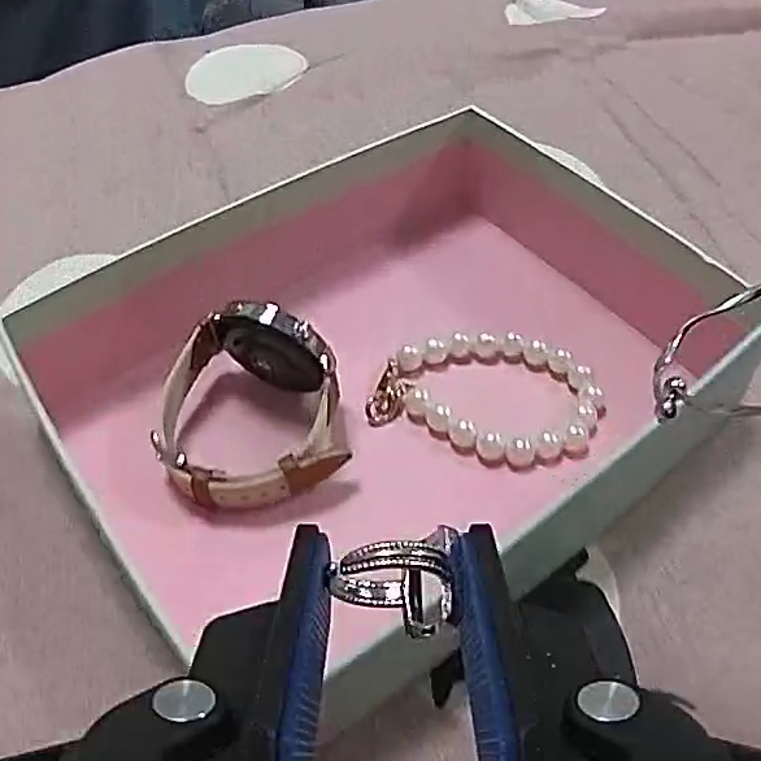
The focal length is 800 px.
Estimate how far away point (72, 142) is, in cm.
36.2
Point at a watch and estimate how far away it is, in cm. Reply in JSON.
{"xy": [257, 333], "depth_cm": 24.1}
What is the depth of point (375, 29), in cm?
45.7
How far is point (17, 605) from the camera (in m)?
0.199
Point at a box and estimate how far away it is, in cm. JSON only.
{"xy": [444, 227], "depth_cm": 32.7}
